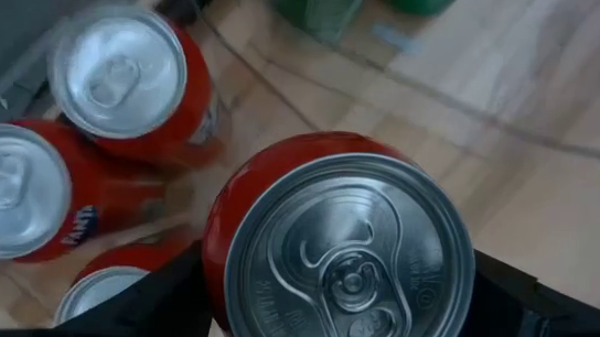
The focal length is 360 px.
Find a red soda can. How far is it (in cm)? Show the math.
Location: (129, 74)
Edges: (102, 146), (182, 32)
Size in the image = √((182 - 102)² + (146 - 32)²) = 139 px
Actual size ≈ 5.9 cm
Depth = focal length × actual size / size in the image = 360 × 5.9 / 139 = 15.3 cm
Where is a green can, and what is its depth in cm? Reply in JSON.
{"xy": [320, 13], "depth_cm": 27.0}
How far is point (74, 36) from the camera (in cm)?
14.4
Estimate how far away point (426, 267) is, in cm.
7.8
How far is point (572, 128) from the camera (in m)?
0.283
